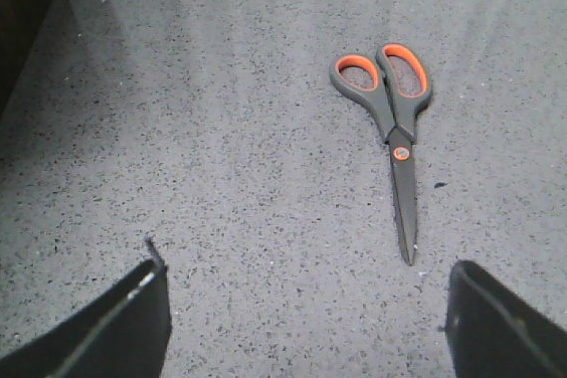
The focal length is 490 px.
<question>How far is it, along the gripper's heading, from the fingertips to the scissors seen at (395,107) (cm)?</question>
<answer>25.8 cm</answer>
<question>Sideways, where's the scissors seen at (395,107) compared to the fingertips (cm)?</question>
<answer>6.3 cm to the right</answer>
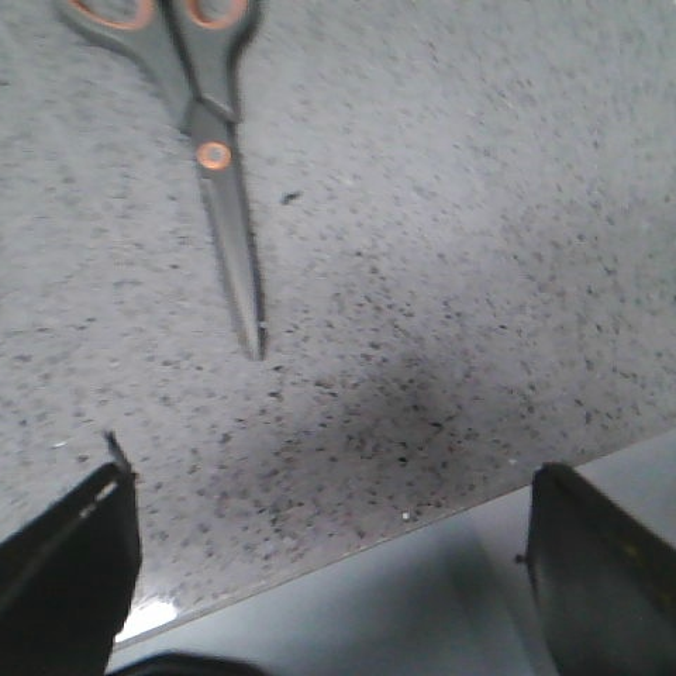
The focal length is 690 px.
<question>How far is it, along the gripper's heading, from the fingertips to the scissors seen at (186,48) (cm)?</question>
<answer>20.1 cm</answer>
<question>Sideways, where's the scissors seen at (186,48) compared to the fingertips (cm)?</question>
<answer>6.0 cm to the left</answer>
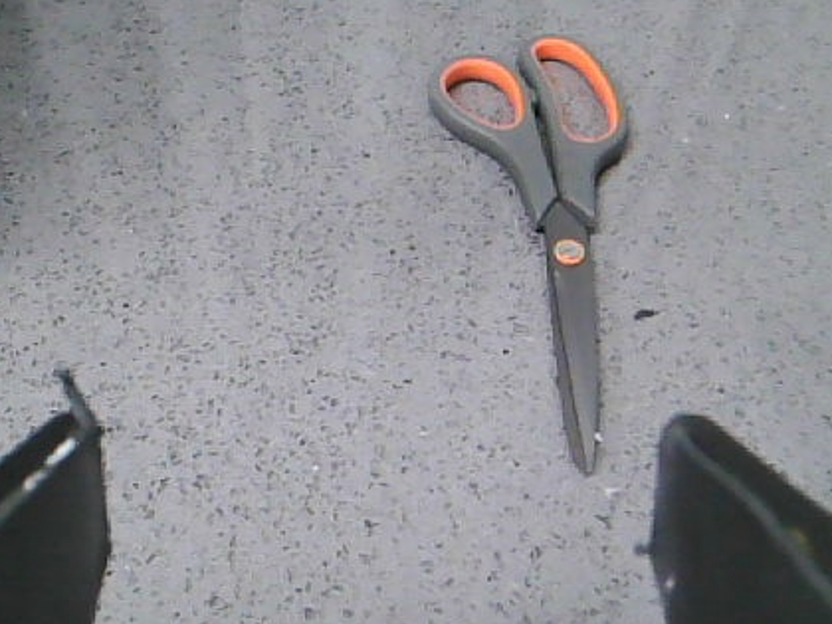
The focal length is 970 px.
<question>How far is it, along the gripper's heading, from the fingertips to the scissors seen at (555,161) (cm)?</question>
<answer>25.6 cm</answer>
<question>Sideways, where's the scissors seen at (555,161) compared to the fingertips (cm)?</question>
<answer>6.5 cm to the right</answer>
